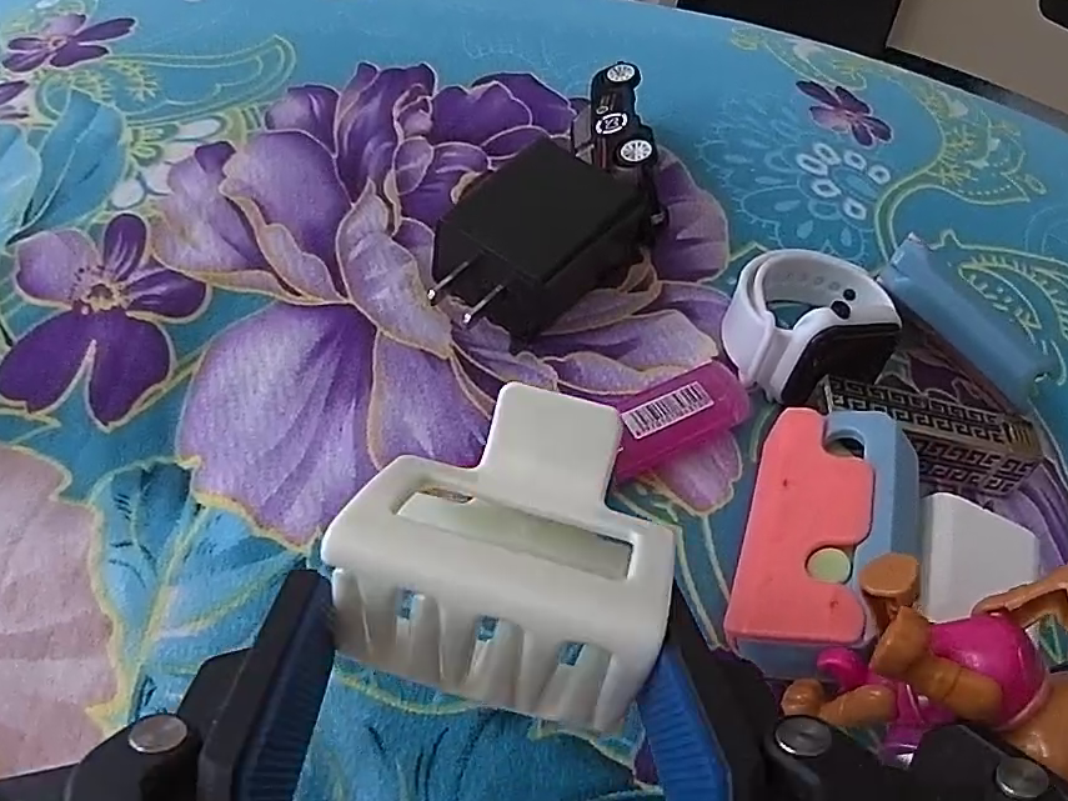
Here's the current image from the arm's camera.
Prompt: Cropping in from just one edge, from which edge, bottom or top, would the pink lighter at pixel <676, 415> survive longer than the white clip at pixel <495, 585>?
(A) bottom
(B) top
Response: A

Prompt: In the camera's view, which way would the pink lighter at pixel <676, 415> need to slide to line up with the white clip at pixel <495, 585>: right or left?
(A) left
(B) right
Response: A

Prompt: To push the pink lighter at pixel <676, 415> away from the white clip at pixel <495, 585>, which side of the pink lighter at pixel <676, 415> does my hand go on, right or left, from the camera's view?
(A) left
(B) right
Response: A

